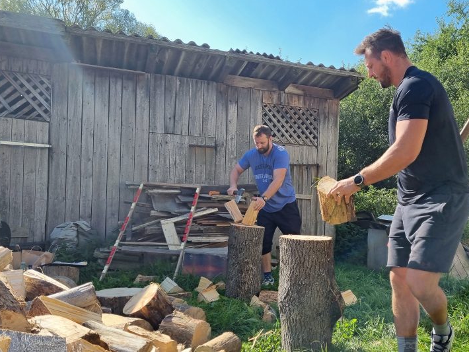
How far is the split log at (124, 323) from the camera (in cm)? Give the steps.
Endpoints: (101, 319), (153, 328)
Physical span ≈ 39.6 cm
Span in the image = √((153 - 101)² + (328 - 319)²) = 53 px
Focal length ≈ 410 px
Depth = focal length · physical span / span in the image = 410 · 39.6 / 53 = 306.3 cm
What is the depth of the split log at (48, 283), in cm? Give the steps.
Endpoints: (24, 288), (69, 288)
Physical span ≈ 35.0 cm
Span in the image = 69 - 24 = 45 px
Depth = focal length · physical span / span in the image = 410 · 35.0 / 45 = 318.9 cm
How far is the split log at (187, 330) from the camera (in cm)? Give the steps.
Endpoints: (161, 321), (209, 338)
Physical span ≈ 38.0 cm
Span in the image = √((209 - 161)² + (338 - 321)²) = 51 px
Depth = focal length · physical span / span in the image = 410 · 38.0 / 51 = 305.5 cm
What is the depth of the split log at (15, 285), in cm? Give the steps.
Endpoints: (3, 271), (23, 300)
Physical span ≈ 26.4 cm
Span in the image = √((23 - 3)² + (300 - 271)²) = 35 px
Depth = focal length · physical span / span in the image = 410 · 26.4 / 35 = 309.3 cm
